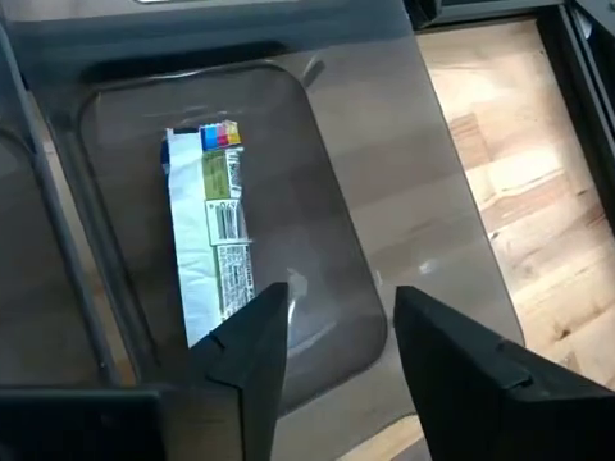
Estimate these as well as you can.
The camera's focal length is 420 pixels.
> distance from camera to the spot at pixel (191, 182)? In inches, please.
7.2
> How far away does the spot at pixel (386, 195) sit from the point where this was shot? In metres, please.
0.248
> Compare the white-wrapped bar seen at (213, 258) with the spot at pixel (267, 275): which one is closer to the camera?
white-wrapped bar seen at (213, 258)
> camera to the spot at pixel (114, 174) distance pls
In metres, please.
0.192
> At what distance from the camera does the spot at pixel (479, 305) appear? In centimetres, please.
26.2
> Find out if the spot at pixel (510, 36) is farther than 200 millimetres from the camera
yes
